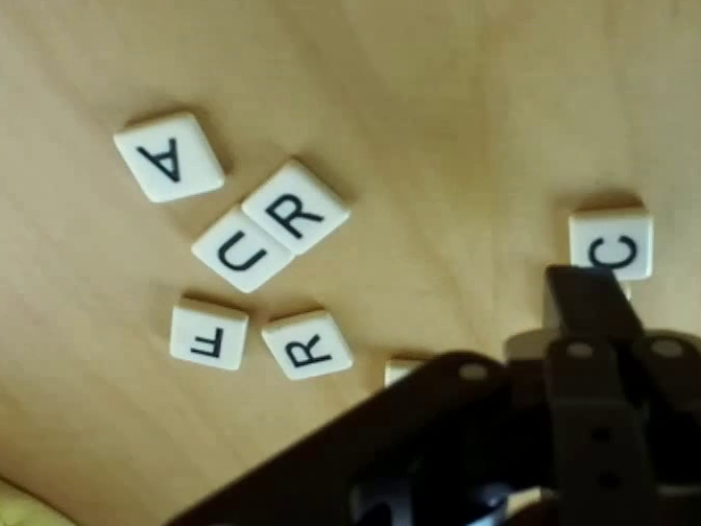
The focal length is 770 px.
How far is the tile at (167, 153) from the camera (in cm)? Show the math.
Real size: about 1.9 cm
Opposite edges: (151, 121), (189, 196)
Apparent size = sqrt((189 - 151)^2 + (196 - 121)^2) = 84 px
Distance from the camera = focal length * real size / apparent size = 770 * 1.9 / 84 = 17.4 cm
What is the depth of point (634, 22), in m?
0.152
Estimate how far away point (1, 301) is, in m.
0.203
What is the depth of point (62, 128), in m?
0.172
